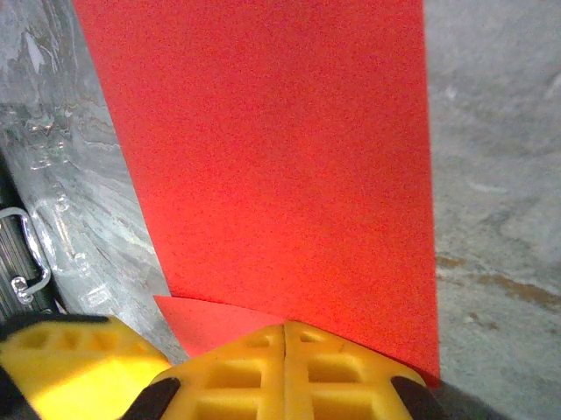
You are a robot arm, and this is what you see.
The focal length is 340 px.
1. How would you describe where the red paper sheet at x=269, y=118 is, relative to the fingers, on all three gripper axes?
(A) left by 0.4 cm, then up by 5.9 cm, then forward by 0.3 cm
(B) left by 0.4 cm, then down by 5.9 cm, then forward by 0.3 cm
(A) left by 0.4 cm, then up by 5.9 cm, then forward by 0.3 cm
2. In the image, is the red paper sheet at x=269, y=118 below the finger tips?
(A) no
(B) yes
(A) no
